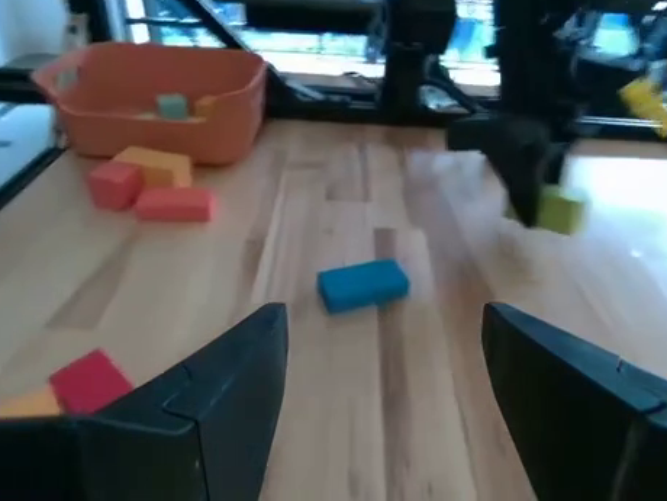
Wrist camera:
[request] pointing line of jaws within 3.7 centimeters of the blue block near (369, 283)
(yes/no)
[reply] No
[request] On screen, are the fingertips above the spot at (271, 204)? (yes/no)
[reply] No
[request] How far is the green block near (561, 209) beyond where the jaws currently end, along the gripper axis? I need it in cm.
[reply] Roughly 26.5 centimeters
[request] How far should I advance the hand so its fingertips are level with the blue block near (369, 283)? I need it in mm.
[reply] Roughly 200 millimeters
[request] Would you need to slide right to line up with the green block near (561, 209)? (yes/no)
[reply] Yes
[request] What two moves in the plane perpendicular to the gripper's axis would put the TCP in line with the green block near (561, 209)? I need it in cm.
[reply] 15.9 centimeters to the right, 5.3 centimeters down
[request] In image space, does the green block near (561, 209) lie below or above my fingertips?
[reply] Above
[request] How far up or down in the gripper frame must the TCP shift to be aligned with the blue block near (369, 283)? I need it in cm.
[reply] 8.7 centimeters down
